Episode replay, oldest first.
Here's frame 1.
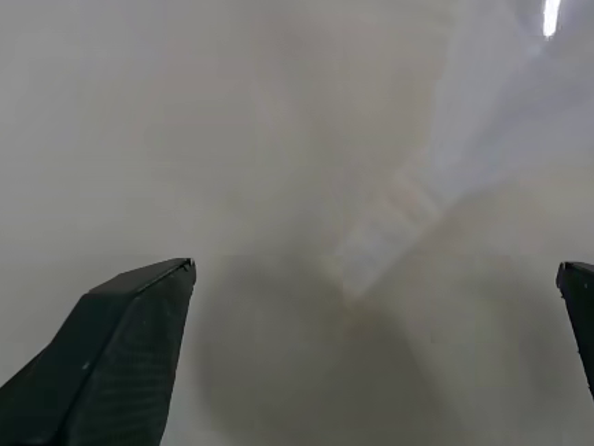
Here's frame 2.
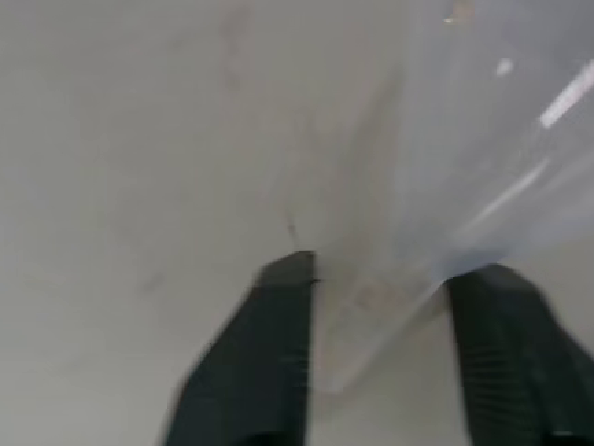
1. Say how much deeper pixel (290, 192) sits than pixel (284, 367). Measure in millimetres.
27 mm
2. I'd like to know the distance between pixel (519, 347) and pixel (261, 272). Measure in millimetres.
39 mm
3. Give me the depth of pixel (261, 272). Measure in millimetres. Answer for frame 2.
84 mm
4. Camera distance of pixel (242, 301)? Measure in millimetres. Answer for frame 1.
110 mm
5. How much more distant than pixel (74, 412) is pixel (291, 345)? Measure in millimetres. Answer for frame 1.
46 mm
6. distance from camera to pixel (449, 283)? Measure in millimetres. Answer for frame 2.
88 mm
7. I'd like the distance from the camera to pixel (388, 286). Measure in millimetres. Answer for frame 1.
108 mm
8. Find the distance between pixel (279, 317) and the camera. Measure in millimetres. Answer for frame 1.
108 mm
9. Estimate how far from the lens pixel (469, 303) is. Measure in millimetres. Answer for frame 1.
104 mm
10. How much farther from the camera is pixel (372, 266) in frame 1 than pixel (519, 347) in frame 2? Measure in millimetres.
42 mm
